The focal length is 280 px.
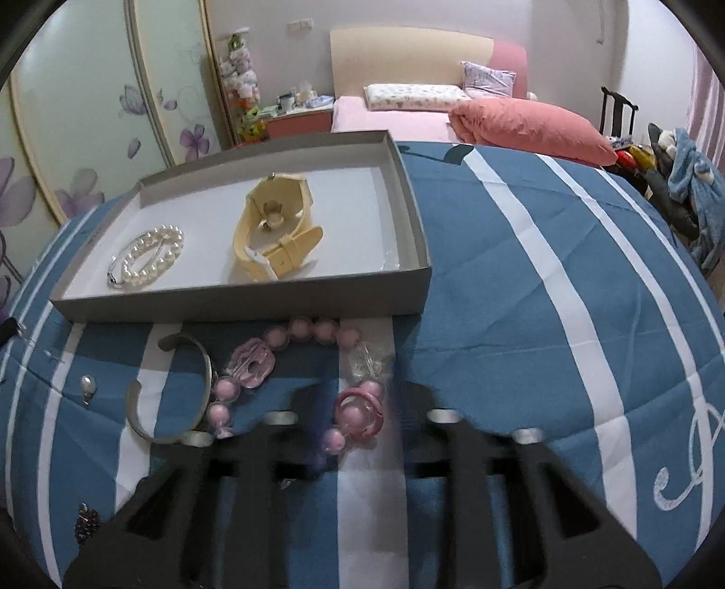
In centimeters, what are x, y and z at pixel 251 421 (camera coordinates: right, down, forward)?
(-5.2, 6.0, 11.5)

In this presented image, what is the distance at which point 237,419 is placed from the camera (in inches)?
4.53

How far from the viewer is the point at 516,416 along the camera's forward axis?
10.8 centimetres

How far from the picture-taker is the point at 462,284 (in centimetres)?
16.0

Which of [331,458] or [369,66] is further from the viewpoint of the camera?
[369,66]

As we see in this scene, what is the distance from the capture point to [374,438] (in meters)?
0.109

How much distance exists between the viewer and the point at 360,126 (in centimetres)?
121.0

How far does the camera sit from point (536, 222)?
7.85 inches

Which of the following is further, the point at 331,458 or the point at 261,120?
the point at 261,120

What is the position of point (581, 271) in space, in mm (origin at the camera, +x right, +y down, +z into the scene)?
(164, -17, 162)

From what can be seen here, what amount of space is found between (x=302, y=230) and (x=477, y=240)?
0.394ft

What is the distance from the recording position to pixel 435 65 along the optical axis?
142.6 centimetres

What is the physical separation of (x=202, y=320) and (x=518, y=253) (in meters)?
0.213

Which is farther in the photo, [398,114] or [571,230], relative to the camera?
[398,114]

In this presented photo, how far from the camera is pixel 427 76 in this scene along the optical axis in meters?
1.503

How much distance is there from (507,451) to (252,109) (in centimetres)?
217.7

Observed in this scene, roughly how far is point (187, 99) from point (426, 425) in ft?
6.571

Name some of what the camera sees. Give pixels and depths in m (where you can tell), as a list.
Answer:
- pink bead bracelet (311, 329)
- cream watch (276, 231): 0.199 m
- open silver cuff (136, 417): 0.110 m
